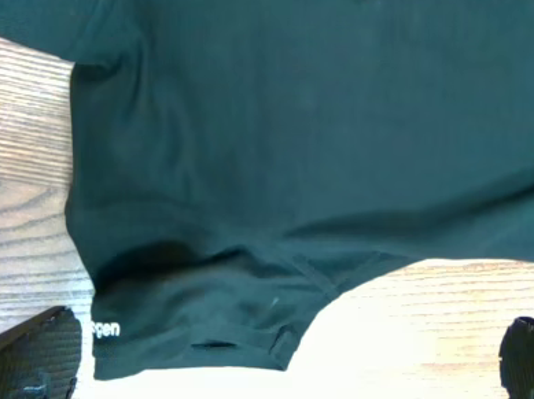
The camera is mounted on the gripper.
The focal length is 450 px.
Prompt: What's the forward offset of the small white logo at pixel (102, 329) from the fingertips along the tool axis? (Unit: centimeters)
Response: 14.3 cm.

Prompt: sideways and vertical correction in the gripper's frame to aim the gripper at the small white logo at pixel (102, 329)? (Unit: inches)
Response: Left 4.9 in / down 5.7 in.

